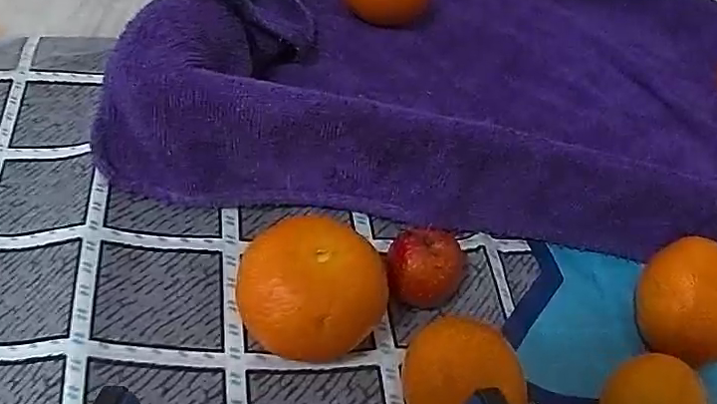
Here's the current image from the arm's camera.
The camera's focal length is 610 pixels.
Input: Sorting detections by x ascending, would the purple towel near <552, 99> come after or before an object sitting exactly at the image centre?
Output: after
Input: If the small red fruit near <424, 261> is nudged a bit to the left in the camera view, does the horizontal gap between it and the large orange near <309, 288> shrink?
Output: yes
Input: Which way does the small red fruit near <424, 261> slide in the picture if it's pulled toward the large orange near <309, 288>, right or left?
Output: left
